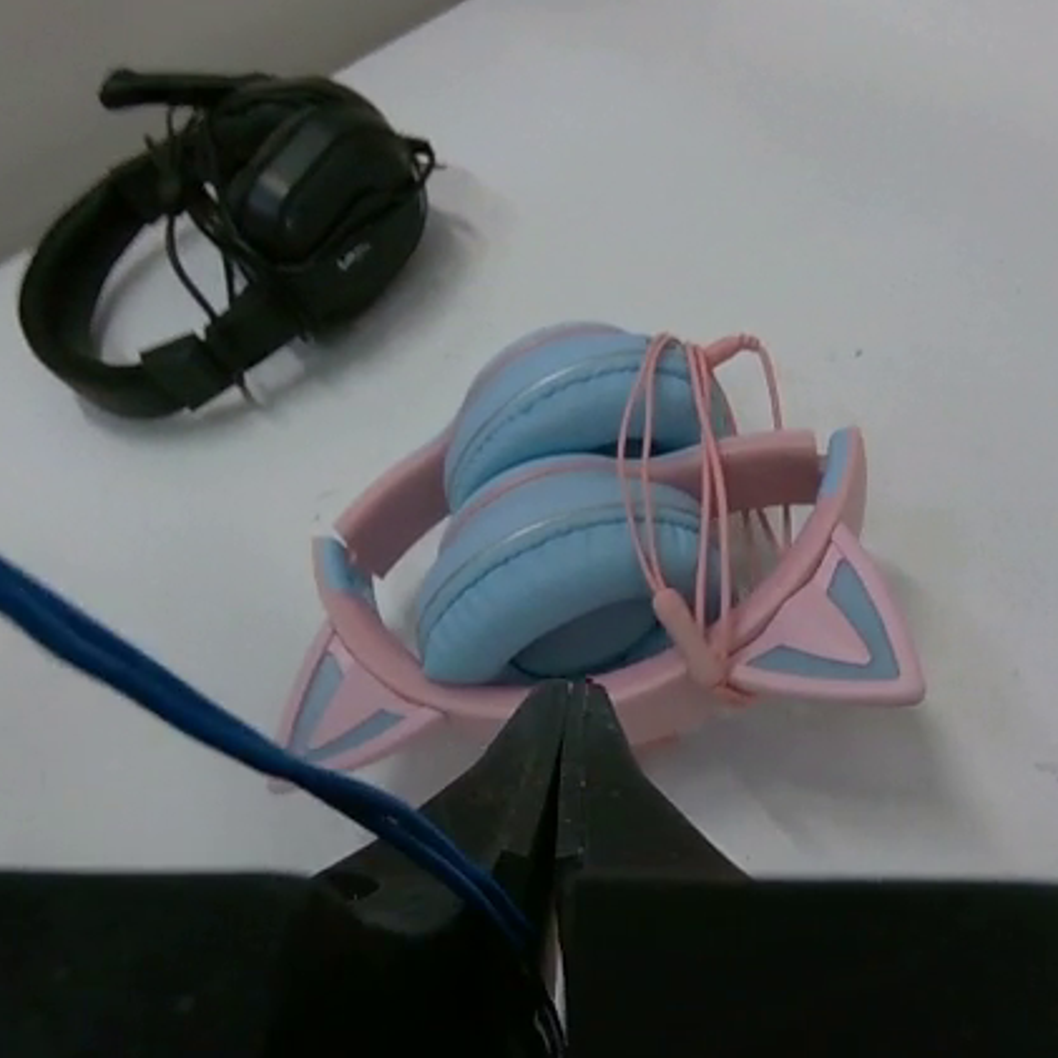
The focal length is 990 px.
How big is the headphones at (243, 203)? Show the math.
Real size: about 15.4 cm
Opposite edges: (156, 416), (294, 82)
Size in pixels = sqrt((294 - 156)^2 + (416 - 82)^2) = 361 px
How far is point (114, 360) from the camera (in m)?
0.453
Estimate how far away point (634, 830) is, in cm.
8.9
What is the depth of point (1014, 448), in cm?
32.2
